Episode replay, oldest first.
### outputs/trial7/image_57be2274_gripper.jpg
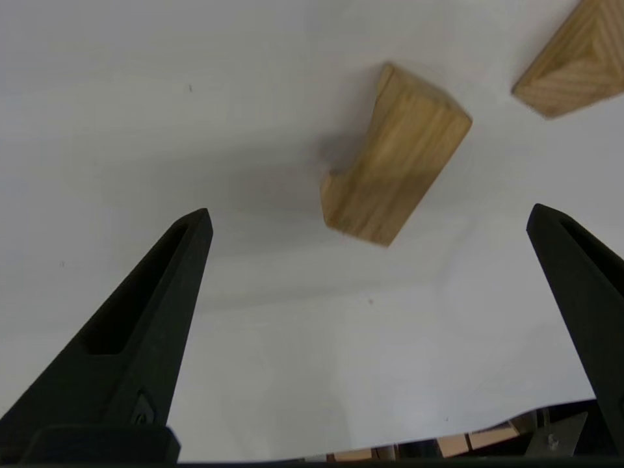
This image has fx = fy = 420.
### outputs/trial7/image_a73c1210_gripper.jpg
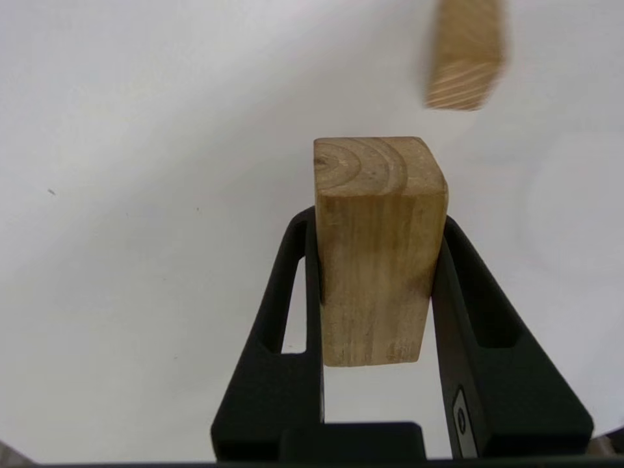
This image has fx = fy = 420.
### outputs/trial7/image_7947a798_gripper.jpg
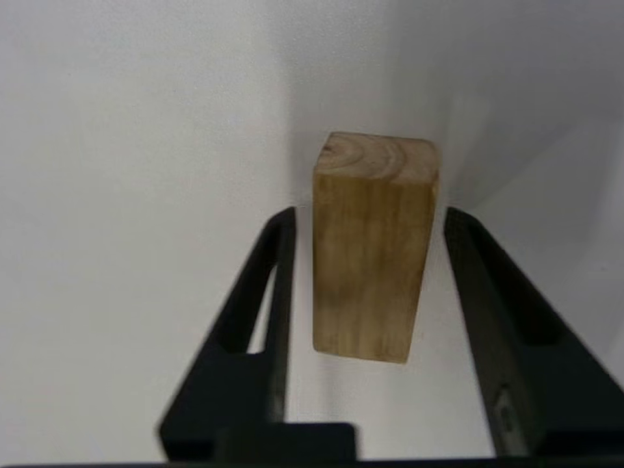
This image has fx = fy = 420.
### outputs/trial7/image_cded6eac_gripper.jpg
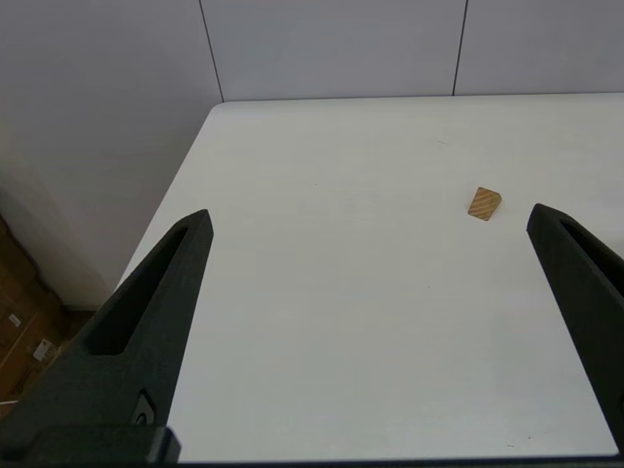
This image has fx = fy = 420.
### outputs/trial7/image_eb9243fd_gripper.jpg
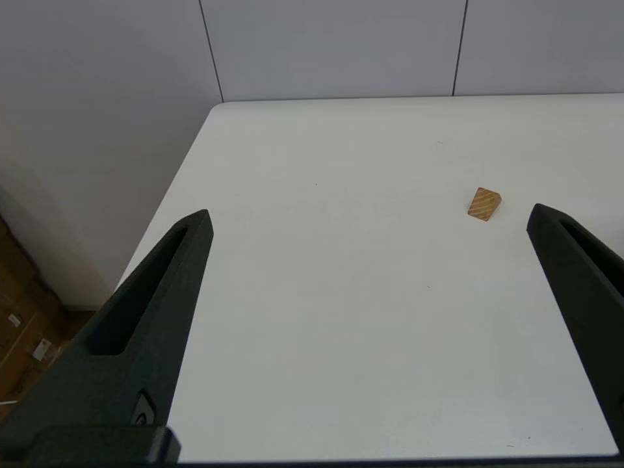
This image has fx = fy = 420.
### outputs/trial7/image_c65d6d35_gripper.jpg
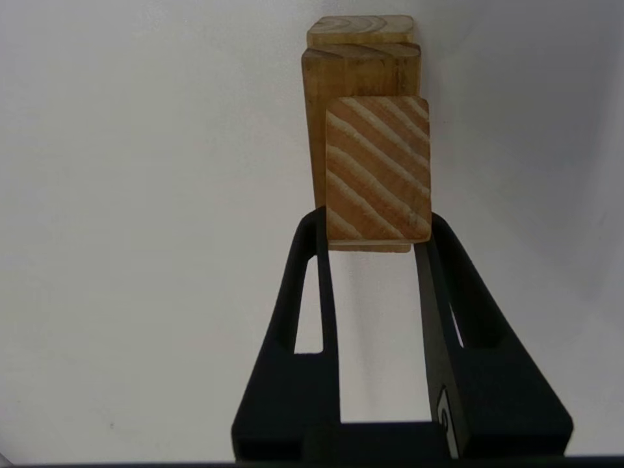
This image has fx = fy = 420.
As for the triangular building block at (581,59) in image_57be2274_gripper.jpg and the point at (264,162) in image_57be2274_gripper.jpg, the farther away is the point at (264,162) in image_57be2274_gripper.jpg.
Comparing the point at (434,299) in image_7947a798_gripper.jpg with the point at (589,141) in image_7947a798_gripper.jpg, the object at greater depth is the point at (434,299) in image_7947a798_gripper.jpg.
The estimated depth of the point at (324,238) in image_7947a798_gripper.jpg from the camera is 11.2 centimetres.
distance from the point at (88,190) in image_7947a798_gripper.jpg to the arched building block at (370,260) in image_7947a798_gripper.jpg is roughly 9.9 centimetres
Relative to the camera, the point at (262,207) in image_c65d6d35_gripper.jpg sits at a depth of 18.3 centimetres.
